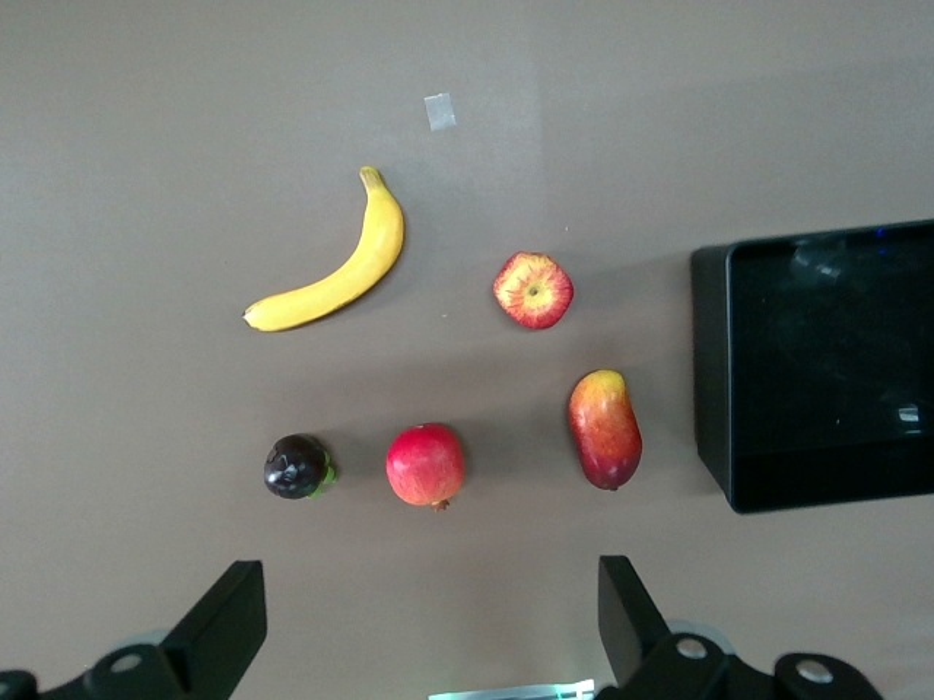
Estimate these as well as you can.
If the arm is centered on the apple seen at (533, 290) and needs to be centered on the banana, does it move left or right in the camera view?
left
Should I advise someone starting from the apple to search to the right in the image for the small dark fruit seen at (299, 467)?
no
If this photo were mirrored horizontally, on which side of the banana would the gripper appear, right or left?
left
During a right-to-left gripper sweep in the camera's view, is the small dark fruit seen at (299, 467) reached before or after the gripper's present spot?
after
